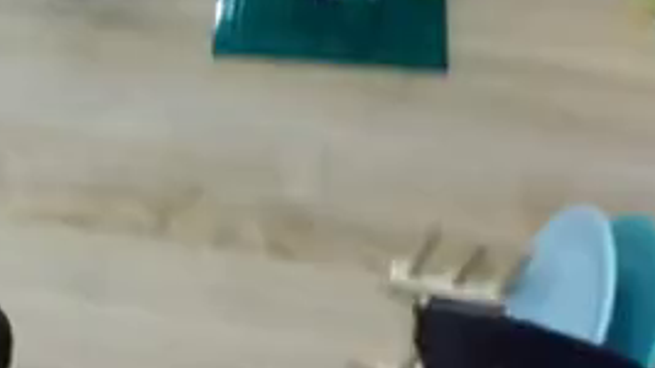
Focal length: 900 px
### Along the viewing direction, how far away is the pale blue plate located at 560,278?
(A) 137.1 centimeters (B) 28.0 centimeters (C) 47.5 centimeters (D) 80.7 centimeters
(C)

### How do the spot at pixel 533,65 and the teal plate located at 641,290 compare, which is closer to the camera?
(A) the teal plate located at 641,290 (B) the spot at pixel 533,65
(A)

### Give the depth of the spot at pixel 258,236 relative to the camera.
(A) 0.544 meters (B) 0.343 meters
(A)

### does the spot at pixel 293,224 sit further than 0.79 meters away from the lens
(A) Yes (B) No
(B)

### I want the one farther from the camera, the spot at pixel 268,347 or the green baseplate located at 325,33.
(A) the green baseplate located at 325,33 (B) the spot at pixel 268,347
(A)

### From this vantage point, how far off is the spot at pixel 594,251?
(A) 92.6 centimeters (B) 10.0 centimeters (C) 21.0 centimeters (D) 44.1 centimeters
(D)

